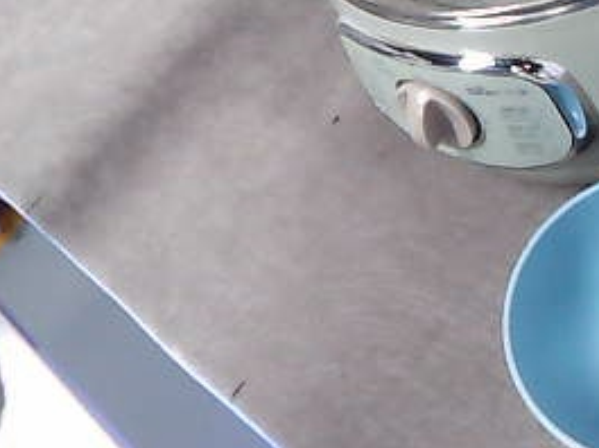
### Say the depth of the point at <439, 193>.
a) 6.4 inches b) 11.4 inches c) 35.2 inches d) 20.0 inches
d)

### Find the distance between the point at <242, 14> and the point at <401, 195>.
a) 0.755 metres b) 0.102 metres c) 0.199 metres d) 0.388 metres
c)

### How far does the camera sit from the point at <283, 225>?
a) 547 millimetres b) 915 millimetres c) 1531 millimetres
a)

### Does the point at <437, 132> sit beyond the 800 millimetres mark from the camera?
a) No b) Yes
a)

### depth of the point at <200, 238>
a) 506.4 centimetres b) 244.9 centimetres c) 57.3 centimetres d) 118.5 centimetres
c)

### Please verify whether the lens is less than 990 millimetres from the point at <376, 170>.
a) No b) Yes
b)

